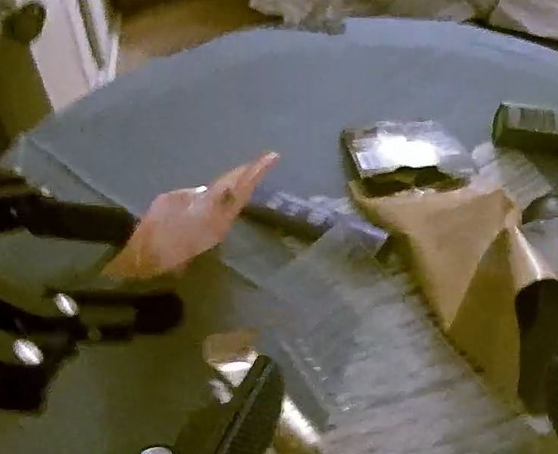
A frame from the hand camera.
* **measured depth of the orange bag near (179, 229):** 18.1 centimeters
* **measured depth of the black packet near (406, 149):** 23.5 centimeters
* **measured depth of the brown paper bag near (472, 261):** 16.8 centimeters
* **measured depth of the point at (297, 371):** 17.2 centimeters
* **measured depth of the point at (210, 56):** 33.2 centimeters
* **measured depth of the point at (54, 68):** 100.7 centimeters
